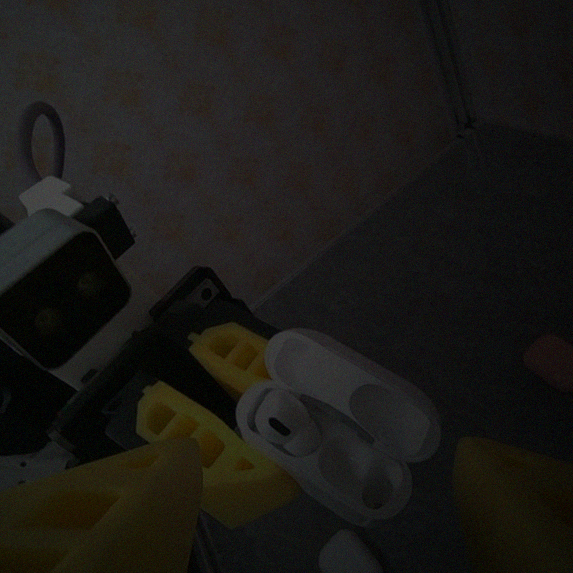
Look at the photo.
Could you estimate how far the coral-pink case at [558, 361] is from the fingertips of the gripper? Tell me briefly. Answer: My estimate: 16.5 inches.
